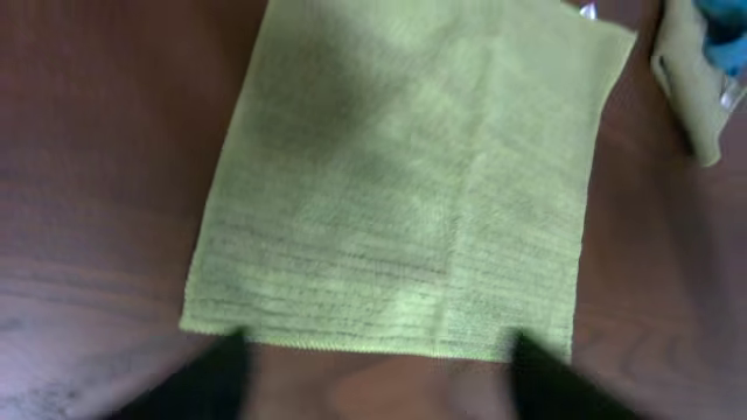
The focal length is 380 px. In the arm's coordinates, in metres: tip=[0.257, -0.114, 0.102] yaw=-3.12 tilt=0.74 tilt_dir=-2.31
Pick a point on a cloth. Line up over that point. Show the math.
Cloth: pixel (390, 240)
Where the gripper would land: (255, 286)
Gap right in the image ≈ 0.081 m
Gap up in the image ≈ 0.023 m
Image right, in the arm's axes = (cos(yaw), sin(yaw)) = (cos(-3.12), sin(-3.12)) = (-1.000, -0.022)
Image up, in the arm's axes = (-sin(yaw), cos(yaw)) = (0.022, -1.000)
Move = gap right × image right + gap up × image up = 0.081 × (-1.000, -0.022) + 0.023 × (0.022, -1.000) = (-0.080, -0.025) m
Goal = tip + move = (0.257, -0.114) + (-0.080, -0.025) = (0.177, -0.139) m
Length of the move = √((-0.080)² + (-0.025)²) = 0.084 m
Lined up already (within 0.02 m)? 0.084 ≥ 0.02, so no
